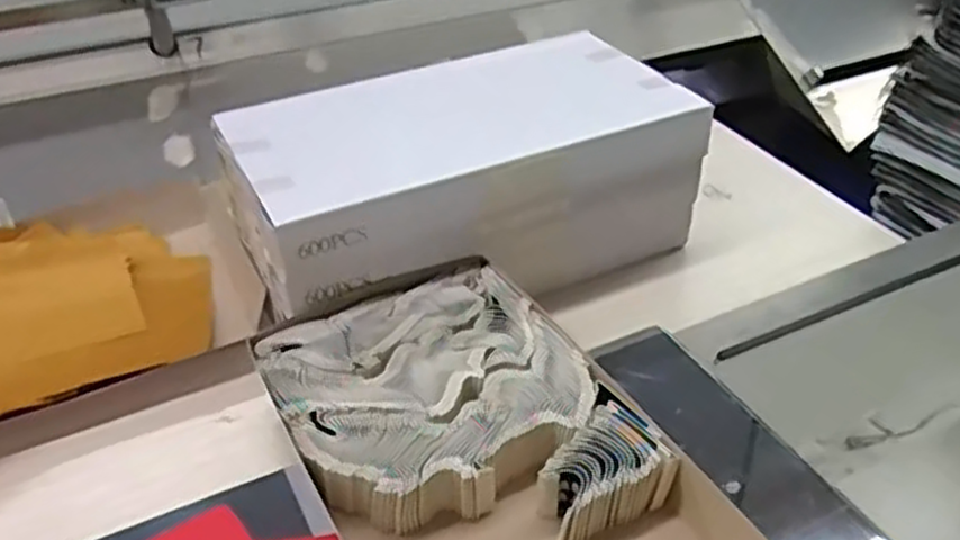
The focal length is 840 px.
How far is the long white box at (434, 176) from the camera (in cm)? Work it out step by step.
Edge pixels: (235, 225), (713, 119)
Real size: about 35.7 cm
Size in the image = sqrt((713 - 235)^2 + (225 - 119)^2) = 490 px
Distance = focal length * real size / size in the image = 840 * 35.7 / 490 = 61.2 cm
